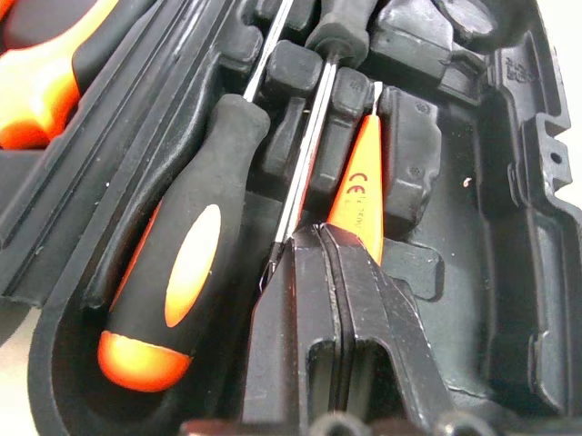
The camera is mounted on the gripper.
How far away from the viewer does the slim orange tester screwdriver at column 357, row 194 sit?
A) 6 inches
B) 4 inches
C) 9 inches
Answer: B)
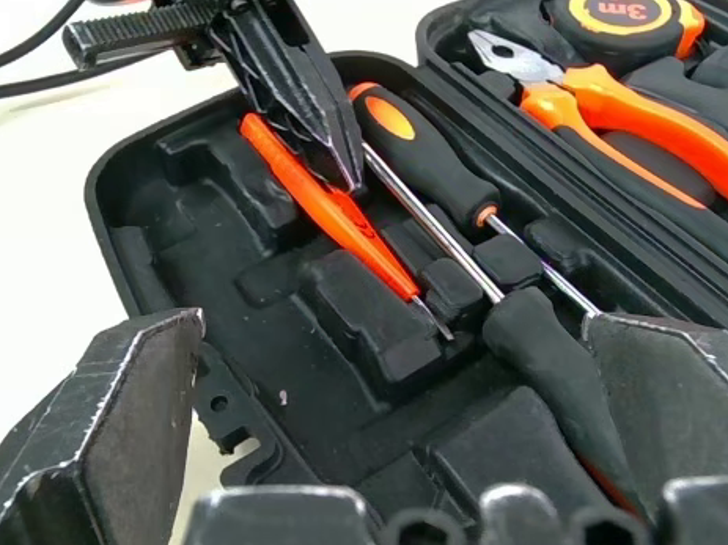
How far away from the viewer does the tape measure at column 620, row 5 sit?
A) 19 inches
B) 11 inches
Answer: B)
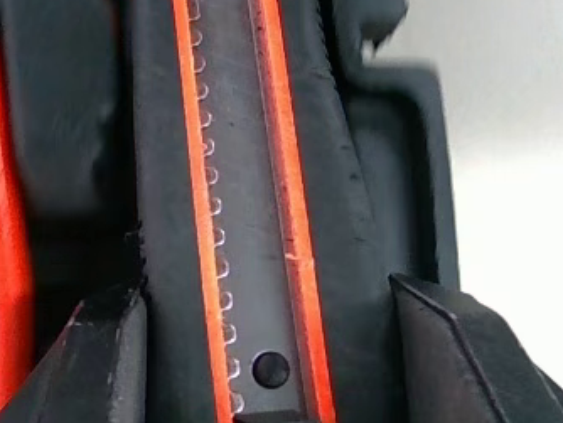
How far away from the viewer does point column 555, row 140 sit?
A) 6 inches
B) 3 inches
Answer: A)
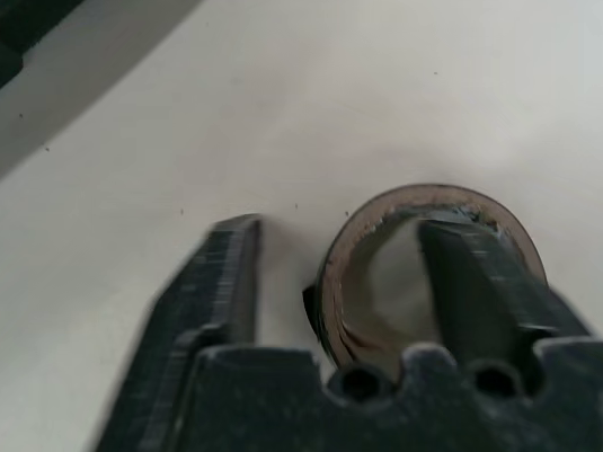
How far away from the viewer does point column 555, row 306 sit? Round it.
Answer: 3 inches
